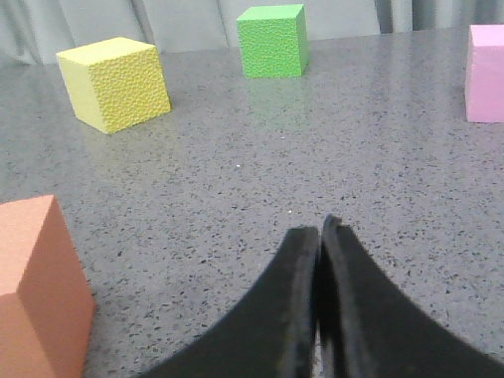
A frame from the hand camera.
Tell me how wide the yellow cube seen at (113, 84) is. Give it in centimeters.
I'd say 8.5 cm.
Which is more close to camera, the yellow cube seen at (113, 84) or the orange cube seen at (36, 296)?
Should be the orange cube.
